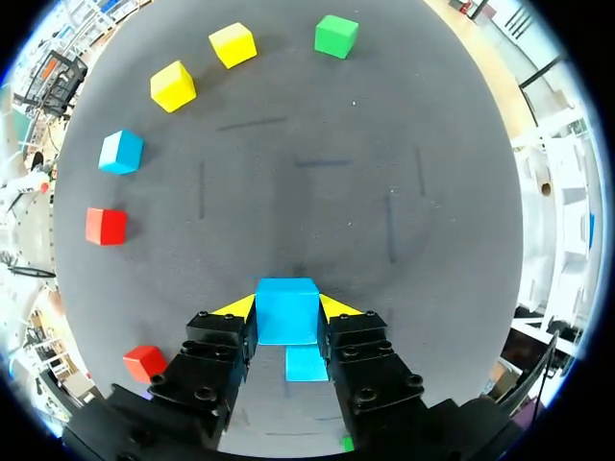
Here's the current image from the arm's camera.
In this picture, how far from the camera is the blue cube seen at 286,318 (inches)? 3.6 inches
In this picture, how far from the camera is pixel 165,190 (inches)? 5.3 inches
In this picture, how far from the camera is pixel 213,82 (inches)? 5.3 inches
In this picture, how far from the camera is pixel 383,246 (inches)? 5.0 inches
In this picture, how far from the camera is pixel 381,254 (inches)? 5.0 inches
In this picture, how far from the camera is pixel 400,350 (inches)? 4.9 inches
